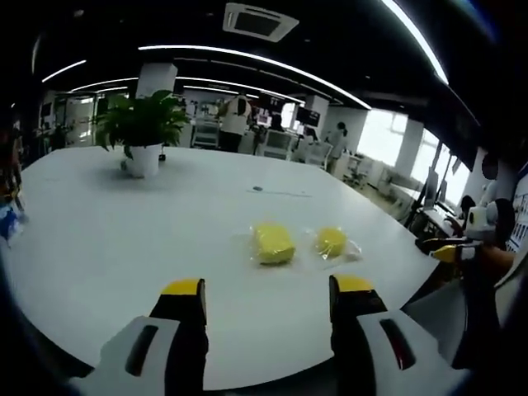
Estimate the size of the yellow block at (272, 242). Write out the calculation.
Real size ~ 7.4 cm
Edge pixels: (256, 246), (290, 239)
Size in pixels = sqrt((290 - 256)**2 + (246 - 239)**2) = 35 px
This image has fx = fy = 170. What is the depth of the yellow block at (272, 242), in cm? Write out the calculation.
Distance from the camera = focal length * real size / size in pixels = 170 * 7.4 / 35 = 35.9 cm
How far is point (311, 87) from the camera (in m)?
5.071
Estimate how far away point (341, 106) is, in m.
5.722
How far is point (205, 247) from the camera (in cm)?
34.1
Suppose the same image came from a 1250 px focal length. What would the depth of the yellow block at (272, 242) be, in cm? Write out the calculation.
Distance from the camera = focal length * real size / size in pixels = 1250 * 7.4 / 35 = 264.3 cm
